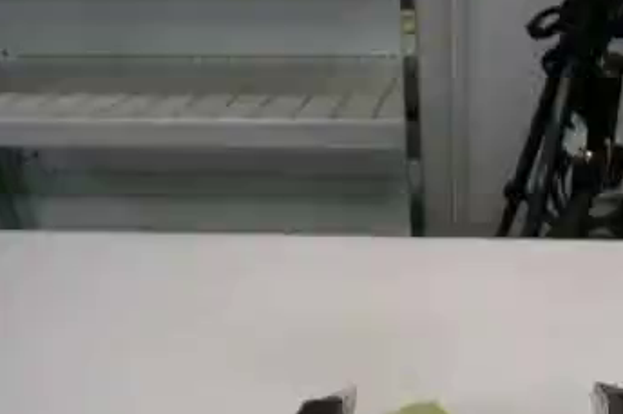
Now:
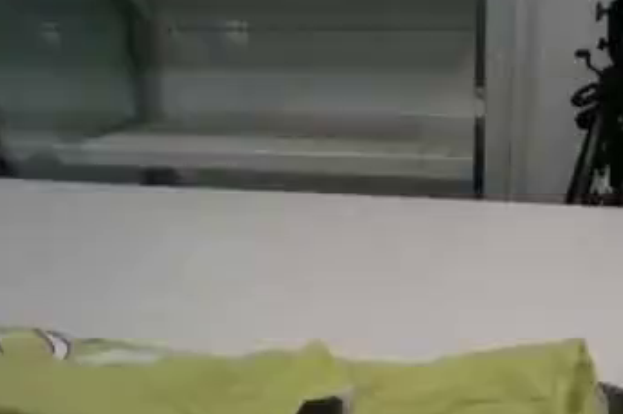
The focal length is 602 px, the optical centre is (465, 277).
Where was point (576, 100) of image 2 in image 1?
[534, 28]
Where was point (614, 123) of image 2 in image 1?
[592, 67]
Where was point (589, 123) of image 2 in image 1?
[559, 67]
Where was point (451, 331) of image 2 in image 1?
out of view
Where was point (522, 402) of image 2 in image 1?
out of view
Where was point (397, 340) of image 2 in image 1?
out of view
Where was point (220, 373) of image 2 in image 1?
out of view
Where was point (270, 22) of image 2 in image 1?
out of view
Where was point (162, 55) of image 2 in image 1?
out of view
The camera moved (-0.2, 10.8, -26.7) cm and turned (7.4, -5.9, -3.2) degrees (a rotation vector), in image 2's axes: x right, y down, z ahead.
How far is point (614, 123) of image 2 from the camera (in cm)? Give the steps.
Match in image 1: (592, 67)
Lens distortion: small
Without the rotation = (592, 67) rotated by (-7.4, 5.9, 3.2) degrees = (662, 155)
Disparity in x = 662 - 614 = 48 px
Pixels from centre = 662 - 465 = 197 px
Depth = (focal length · move right - pixels from centre · move ahead) / disparity = (602 · (-0.2) - 197 · (-26.7)) / 48 = (-120.4 - (-5259.9)) / 48 = 5139.5 / 48 = 107.1 cm
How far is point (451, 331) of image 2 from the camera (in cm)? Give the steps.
Match in image 1: out of view, so can't triangulate
Estimated depth ≈ 40.4 cm
